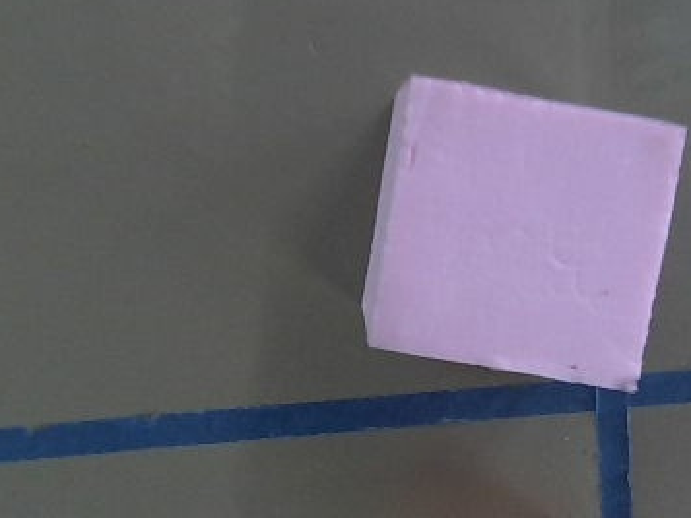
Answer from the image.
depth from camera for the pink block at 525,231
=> 19.4 cm
